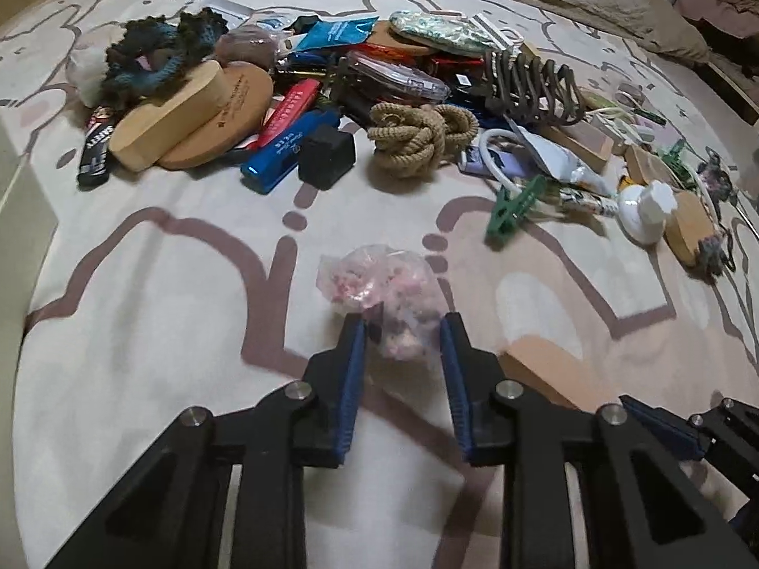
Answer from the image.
If the green clip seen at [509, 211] and the black cube seen at [326, 152] swapped places, on which side of the black cube seen at [326, 152] would the green clip then be in the image, right or left?
left
If the black cube seen at [326, 152] should be pushed toward the green clip, do the fingers go on its left or right side in the camera image?
left
